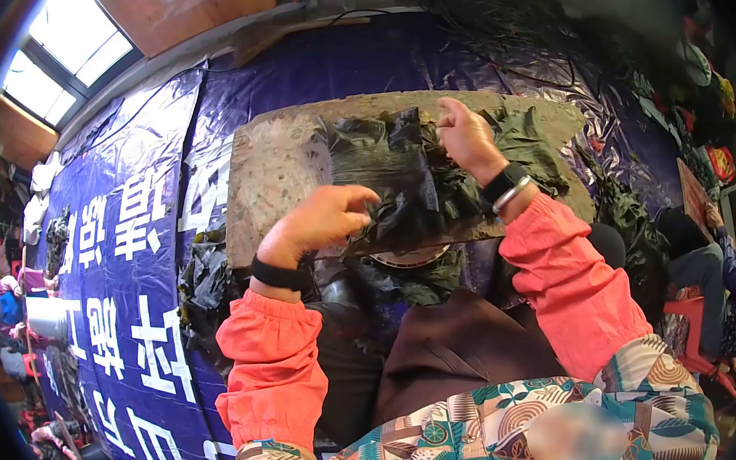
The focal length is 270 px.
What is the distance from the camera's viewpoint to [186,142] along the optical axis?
3.097ft

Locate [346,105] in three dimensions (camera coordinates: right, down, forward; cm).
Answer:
(-4.2, -23.2, 45.8)

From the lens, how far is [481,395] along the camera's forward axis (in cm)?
21.0

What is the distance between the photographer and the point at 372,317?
29.44 inches

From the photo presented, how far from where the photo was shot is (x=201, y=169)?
3.016 ft

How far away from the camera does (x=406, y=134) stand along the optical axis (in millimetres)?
423

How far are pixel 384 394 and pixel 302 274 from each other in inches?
29.08

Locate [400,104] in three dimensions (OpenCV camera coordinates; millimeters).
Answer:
(57, -232, 451)

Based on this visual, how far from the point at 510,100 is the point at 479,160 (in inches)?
11.81

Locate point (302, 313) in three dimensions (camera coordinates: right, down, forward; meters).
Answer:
(-0.075, 0.094, 0.286)

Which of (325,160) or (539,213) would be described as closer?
(539,213)

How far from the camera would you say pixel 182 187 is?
0.904m

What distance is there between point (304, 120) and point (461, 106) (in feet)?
0.924

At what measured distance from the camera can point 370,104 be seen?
45.6 cm

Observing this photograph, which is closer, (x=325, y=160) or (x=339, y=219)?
(x=339, y=219)

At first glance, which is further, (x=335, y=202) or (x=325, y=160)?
(x=325, y=160)

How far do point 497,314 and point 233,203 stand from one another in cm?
49.1

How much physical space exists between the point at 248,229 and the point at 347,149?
210 mm

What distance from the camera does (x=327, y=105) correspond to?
46.0 cm

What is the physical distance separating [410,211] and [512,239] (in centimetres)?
15.7

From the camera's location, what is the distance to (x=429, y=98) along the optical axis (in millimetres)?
462
